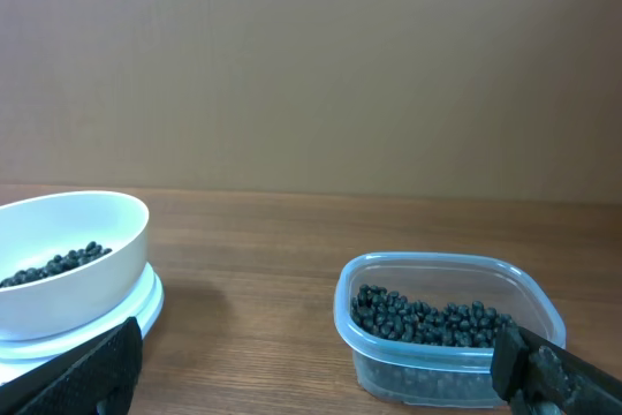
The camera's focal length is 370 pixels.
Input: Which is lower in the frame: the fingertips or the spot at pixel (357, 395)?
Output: The spot at pixel (357, 395)
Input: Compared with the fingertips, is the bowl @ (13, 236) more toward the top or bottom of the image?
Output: Top
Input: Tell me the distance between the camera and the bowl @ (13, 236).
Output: 35.5 cm
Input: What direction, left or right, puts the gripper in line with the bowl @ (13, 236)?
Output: Left
